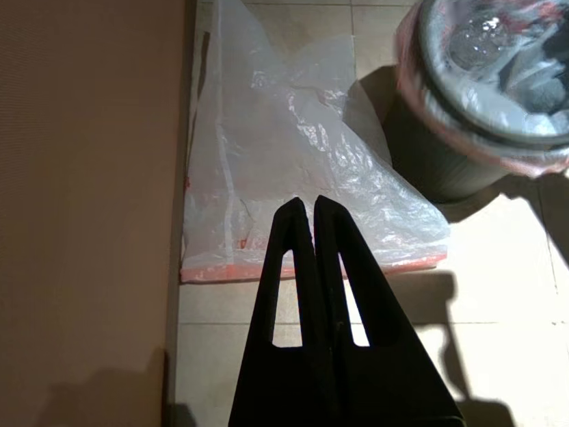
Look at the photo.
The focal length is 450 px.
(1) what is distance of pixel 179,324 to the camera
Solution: 0.68 meters.
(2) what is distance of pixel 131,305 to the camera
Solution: 0.46 meters.
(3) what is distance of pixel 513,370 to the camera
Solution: 0.69 meters.
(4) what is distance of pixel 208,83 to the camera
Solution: 0.69 meters.
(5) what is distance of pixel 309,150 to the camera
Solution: 0.66 meters.
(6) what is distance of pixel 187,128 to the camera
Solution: 0.76 meters.
